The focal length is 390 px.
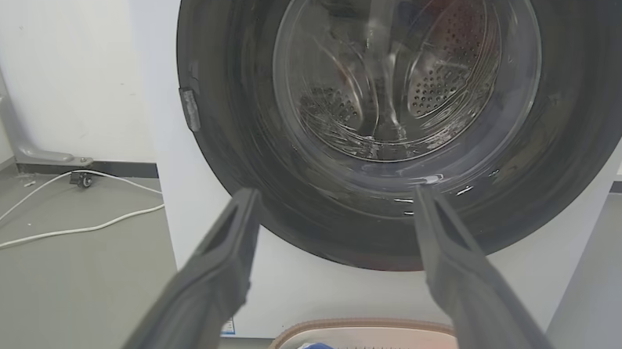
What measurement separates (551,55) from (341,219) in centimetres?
31.1

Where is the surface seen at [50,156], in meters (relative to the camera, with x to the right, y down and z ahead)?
(-0.756, -0.052, 1.186)

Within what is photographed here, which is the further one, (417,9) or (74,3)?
(74,3)

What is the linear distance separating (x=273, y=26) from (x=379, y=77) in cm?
14.2

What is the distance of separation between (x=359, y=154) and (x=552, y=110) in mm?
242

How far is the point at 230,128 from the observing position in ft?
1.49

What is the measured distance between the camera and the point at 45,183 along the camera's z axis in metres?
1.20

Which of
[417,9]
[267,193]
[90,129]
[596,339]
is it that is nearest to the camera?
[417,9]

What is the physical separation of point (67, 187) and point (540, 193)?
124.0cm

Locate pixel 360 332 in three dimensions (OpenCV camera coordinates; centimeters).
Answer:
(7.0, 22.7, 54.9)

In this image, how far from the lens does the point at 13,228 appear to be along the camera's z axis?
101.4cm

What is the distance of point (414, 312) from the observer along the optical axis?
2.001 ft

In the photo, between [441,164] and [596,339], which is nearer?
[441,164]

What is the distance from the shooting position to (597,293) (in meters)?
0.77

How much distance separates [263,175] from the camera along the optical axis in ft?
1.57

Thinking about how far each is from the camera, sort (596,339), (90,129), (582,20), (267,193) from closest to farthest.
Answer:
(582,20)
(267,193)
(596,339)
(90,129)

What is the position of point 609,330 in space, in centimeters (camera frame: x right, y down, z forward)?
(58.2, 30.9, 68.6)

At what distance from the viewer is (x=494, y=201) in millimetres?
457

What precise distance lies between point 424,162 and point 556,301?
1.102ft

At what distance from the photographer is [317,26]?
443 mm

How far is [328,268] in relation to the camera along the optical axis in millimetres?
579

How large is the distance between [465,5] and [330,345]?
48.0cm
